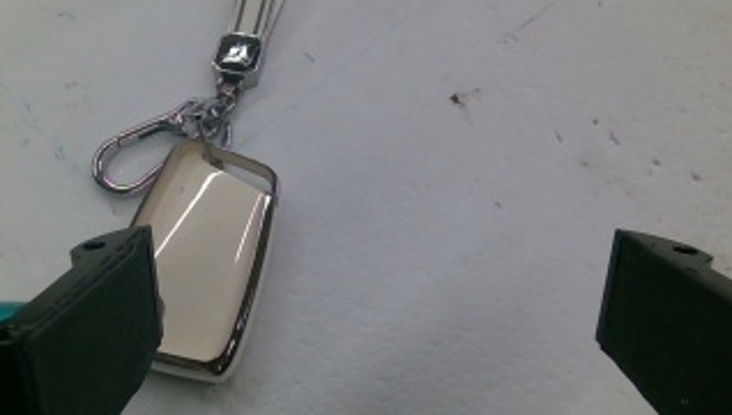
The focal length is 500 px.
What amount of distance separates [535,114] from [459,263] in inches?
2.68

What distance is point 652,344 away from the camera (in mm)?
87

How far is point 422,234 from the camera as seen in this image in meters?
0.163

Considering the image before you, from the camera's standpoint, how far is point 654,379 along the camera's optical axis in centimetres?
8.6

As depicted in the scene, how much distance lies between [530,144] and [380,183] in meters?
0.057

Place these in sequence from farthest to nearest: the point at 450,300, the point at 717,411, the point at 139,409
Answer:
1. the point at 450,300
2. the point at 139,409
3. the point at 717,411

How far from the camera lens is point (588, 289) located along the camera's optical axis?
0.162 metres

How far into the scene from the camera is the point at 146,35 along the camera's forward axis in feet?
0.610

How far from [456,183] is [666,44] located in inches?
4.53

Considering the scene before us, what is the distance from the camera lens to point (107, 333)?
0.238 ft

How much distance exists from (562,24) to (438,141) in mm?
82

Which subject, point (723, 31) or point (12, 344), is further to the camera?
point (723, 31)

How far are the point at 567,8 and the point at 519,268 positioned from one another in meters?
0.121

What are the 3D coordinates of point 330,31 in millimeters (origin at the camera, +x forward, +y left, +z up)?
(196, 14, 69)

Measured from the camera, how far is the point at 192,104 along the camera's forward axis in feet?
0.553

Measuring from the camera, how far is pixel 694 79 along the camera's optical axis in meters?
0.206

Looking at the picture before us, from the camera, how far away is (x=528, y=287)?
0.522 ft

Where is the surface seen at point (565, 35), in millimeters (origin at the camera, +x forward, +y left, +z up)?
(209, -80, 69)

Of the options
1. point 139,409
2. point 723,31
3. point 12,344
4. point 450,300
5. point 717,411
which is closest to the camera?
point 12,344

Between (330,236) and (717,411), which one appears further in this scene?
(330,236)

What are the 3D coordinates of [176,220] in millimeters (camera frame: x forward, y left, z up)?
(144, 56, -4)

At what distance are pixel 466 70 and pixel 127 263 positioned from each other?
0.498ft

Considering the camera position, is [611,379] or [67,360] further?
[611,379]
